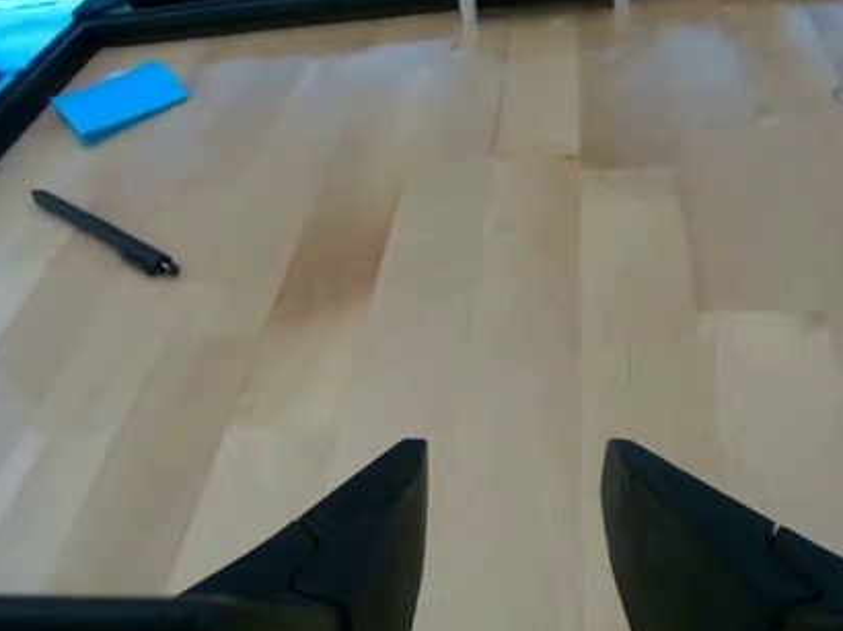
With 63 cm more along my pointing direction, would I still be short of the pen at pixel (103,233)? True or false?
false
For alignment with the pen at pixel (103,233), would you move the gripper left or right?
left
